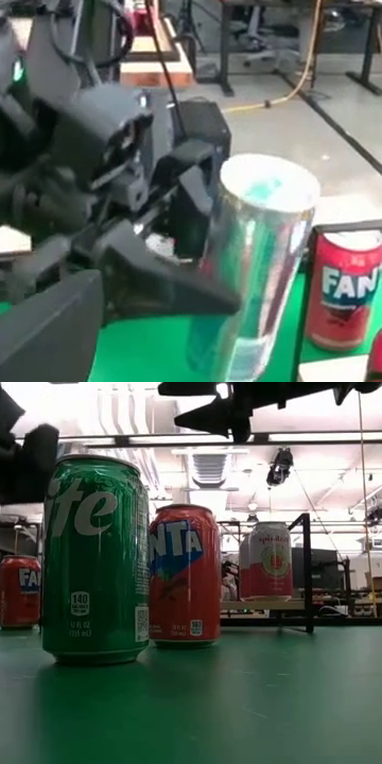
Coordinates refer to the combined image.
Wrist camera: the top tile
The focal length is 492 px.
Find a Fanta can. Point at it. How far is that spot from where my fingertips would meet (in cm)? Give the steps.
Where the fingertips would meet: pixel (273, 294), depth ≈ 10.9 cm
Fanta can: pixel (344, 287), depth ≈ 44.6 cm
Ahead = object depth - fingertip depth = 44.6 - 10.9 = 33.7 cm
Right of the fingertips ≈ 9.8 cm
Down from the fingertips ≈ 5.1 cm
Distance = √(ahead² + right² + down²) = √(33.7² + 9.8² + 5.1²) = 35.5 cm
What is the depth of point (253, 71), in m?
4.757
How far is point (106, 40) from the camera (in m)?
0.466
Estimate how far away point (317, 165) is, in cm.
295.2
